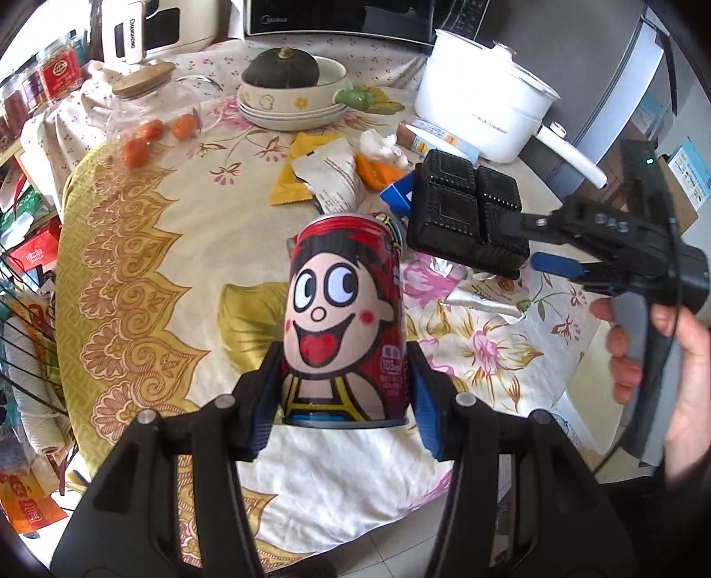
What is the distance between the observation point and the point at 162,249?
8.63 inches

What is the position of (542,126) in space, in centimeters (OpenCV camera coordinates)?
(35.2, -27.2, 33.0)

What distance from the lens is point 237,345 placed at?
19.4 centimetres

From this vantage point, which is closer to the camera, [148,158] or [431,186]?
[431,186]

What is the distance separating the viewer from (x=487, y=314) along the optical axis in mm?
237

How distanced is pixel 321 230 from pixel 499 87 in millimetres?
362

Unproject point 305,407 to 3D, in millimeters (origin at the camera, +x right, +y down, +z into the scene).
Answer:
(-12, 41, 81)

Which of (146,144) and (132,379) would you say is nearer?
(132,379)

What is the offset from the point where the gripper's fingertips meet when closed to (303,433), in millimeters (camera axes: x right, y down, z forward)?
(-28, 74, 41)

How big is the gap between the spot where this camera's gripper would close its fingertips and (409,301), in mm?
124

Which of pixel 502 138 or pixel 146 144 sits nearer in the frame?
pixel 146 144

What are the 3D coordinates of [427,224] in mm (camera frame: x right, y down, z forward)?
(61, -40, 188)

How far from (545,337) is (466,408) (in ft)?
0.808

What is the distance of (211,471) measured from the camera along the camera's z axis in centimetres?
4.7

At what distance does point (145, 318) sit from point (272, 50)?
13.94 inches

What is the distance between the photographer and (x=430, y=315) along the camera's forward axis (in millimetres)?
234

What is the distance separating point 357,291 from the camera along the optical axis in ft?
0.310

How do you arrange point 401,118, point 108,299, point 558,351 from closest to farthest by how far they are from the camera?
point 108,299 → point 558,351 → point 401,118

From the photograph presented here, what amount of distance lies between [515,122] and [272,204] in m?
0.365

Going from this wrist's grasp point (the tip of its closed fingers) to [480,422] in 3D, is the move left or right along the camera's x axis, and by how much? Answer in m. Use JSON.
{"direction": "right", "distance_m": 0.040}

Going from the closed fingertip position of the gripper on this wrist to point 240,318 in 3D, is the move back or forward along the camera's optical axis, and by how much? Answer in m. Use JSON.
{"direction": "forward", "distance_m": 0.073}

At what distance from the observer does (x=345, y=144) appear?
0.864 ft

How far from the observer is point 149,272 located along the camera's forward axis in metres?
0.206

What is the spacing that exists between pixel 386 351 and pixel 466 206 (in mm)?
154

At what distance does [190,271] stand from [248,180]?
0.123 metres

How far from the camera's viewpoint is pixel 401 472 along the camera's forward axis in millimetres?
165

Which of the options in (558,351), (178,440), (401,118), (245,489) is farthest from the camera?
(401,118)
